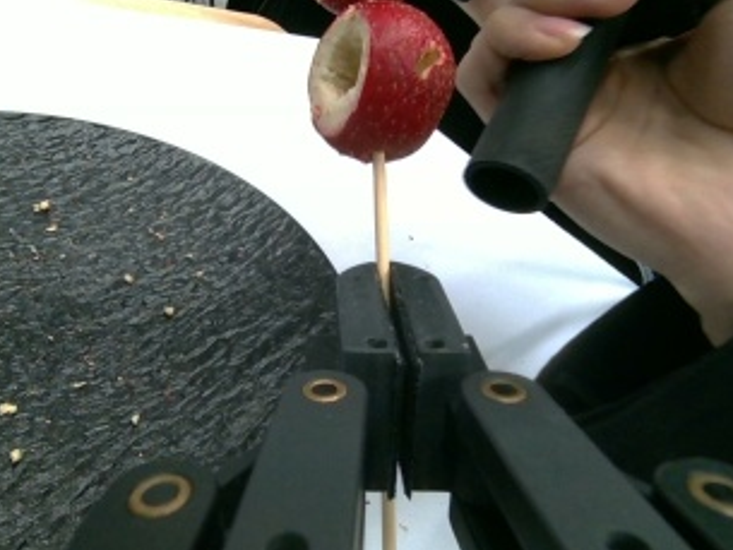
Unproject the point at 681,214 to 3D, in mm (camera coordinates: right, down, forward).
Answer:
(83, -16, 143)

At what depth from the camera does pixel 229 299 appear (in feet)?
0.698

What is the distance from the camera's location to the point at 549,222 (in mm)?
466

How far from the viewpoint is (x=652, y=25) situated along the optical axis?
16.4 cm

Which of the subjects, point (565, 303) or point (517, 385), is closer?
point (517, 385)

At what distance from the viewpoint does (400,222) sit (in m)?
0.351

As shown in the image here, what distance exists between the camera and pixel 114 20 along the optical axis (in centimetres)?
38.7

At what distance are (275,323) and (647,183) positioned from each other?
138 millimetres

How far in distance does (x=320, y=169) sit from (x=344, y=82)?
259 mm

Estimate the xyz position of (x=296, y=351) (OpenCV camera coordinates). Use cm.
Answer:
(-2.8, 3.0, 20.2)

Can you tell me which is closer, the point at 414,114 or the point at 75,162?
the point at 414,114

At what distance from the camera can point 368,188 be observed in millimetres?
368

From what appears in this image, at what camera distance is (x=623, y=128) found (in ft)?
0.500

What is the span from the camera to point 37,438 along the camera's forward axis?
139mm

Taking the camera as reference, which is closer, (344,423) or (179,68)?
(344,423)

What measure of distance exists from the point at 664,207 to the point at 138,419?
164mm

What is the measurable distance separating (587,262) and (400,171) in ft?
0.553
